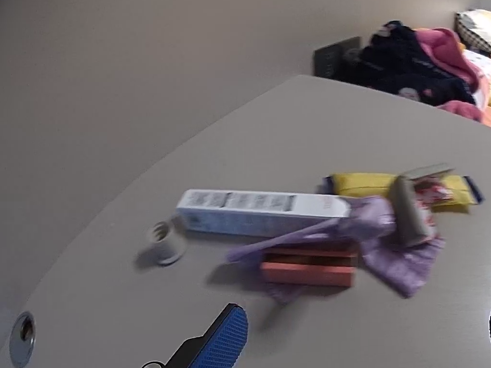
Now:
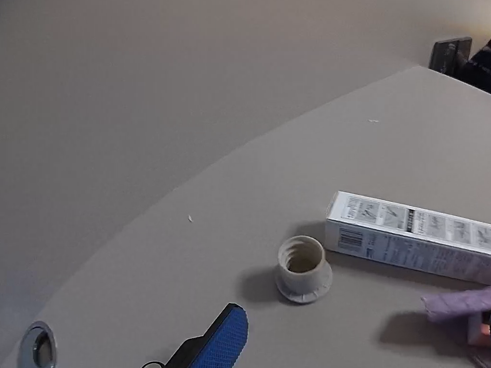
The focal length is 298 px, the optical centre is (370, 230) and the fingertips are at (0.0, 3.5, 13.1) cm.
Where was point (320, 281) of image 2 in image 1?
[175, 249]
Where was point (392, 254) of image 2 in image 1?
[219, 225]
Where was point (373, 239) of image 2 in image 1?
[205, 216]
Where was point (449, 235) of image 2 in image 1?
[250, 205]
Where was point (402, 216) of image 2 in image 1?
[221, 198]
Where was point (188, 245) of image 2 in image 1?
[110, 241]
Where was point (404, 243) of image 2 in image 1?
[221, 215]
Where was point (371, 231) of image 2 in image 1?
[202, 211]
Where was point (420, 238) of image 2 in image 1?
[229, 210]
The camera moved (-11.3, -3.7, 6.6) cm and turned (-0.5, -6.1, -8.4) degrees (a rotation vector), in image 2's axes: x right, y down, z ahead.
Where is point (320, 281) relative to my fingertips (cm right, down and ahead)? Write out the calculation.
Same point in image 1: (175, 249)
Lens distortion: too large to triangulate
Estimated depth ≈ 15.6 cm
Right of the camera = (x - centre x) * depth / focal length = (320 - 370) * 15.6 / 298 = -2.6 cm
Down from the camera = (y - centre y) * depth / focal length = (281 - 230) * 15.6 / 298 = 2.7 cm
From the fingertips = (right, down, depth) - fingertips = (-2.6, 2.7, 15.6) - (0.0, 3.5, 13.1) = (-2.6, -0.8, 2.5) cm
If I closed now, would that point be between the fingertips? no
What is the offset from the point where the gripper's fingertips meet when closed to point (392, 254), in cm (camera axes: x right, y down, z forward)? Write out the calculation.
Same point in image 1: (219, 225)
Lens distortion: too large to triangulate
Estimated depth ≈ 17.4 cm
Right of the camera = (x - centre x) * depth / focal length = (392 - 370) * 17.4 / 298 = 1.3 cm
Down from the camera = (y - centre y) * depth / focal length = (254 - 230) * 17.4 / 298 = 1.4 cm
From the fingertips = (right, down, depth) - fingertips = (1.3, 1.4, 17.4) - (0.0, 3.5, 13.1) = (1.3, -2.1, 4.3) cm
If I closed now, would that point be between the fingertips? no
